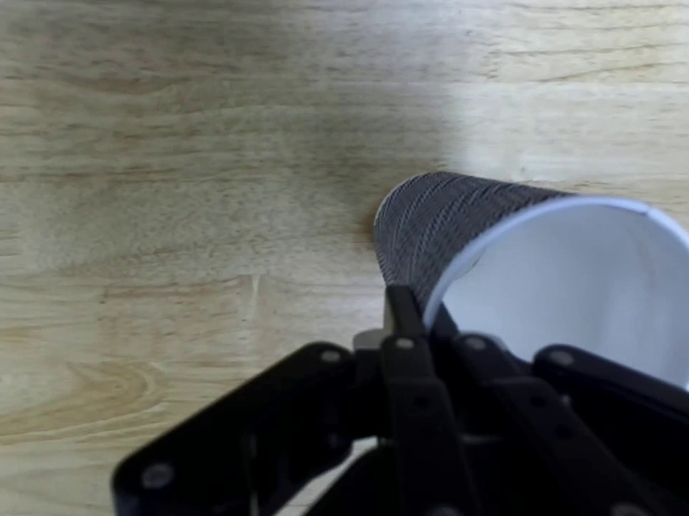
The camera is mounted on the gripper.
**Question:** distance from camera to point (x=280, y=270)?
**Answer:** 28.9cm.

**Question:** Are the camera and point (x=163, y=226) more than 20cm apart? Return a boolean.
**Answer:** True

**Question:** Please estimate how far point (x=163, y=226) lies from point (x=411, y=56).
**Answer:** 15.7cm.

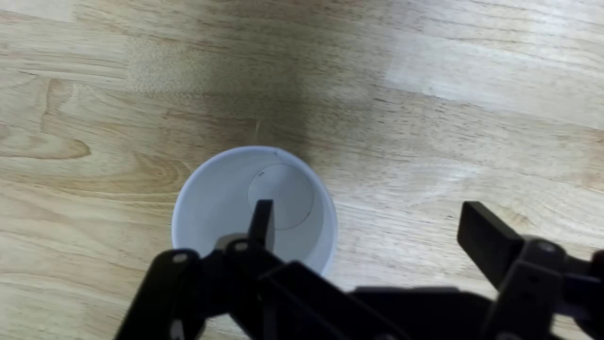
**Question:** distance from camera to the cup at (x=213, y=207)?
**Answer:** 22.6cm.

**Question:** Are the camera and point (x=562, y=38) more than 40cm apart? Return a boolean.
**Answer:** False

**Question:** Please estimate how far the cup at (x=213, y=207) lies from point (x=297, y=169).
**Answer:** 10.5cm.

